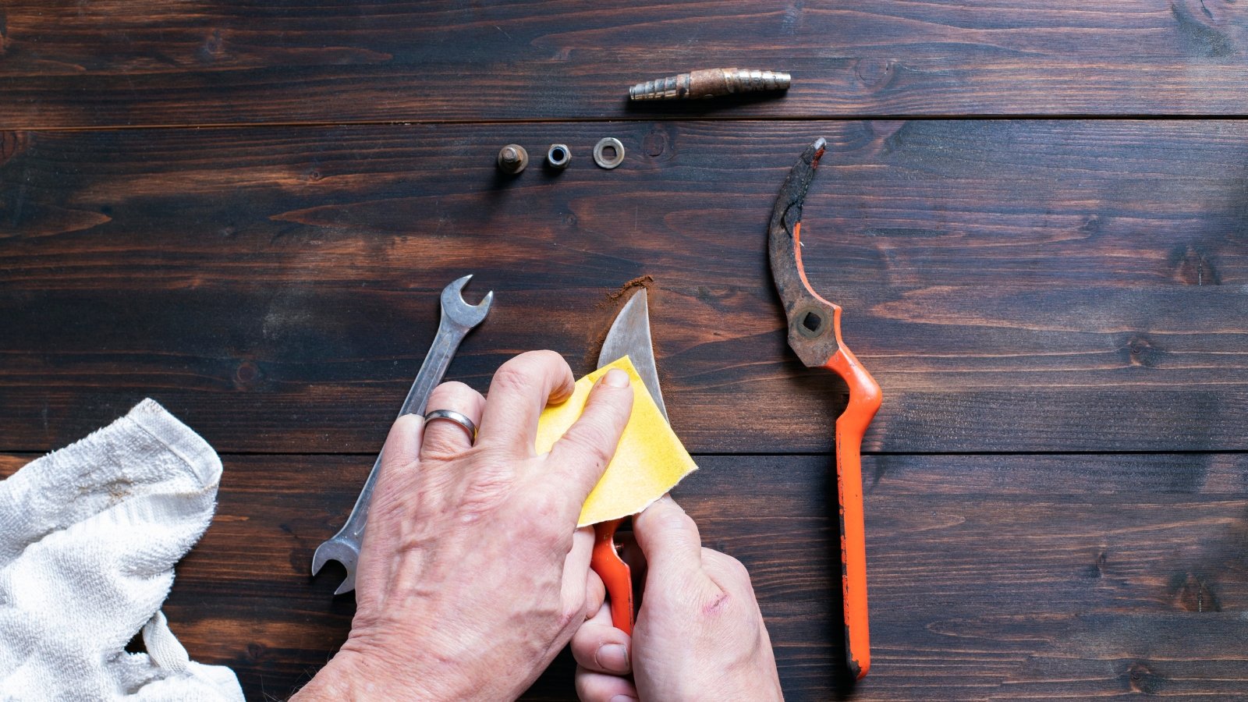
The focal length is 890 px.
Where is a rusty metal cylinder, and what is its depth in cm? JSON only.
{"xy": [709, 84], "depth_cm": 35.4}
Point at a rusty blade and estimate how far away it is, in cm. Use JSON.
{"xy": [792, 272], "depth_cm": 35.0}
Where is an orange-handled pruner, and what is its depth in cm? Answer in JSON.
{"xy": [846, 366], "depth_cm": 34.0}
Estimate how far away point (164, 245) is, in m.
0.37
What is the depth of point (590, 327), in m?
0.36
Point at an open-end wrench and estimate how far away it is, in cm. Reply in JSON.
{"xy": [412, 405], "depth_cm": 35.5}
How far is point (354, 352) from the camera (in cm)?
36.5
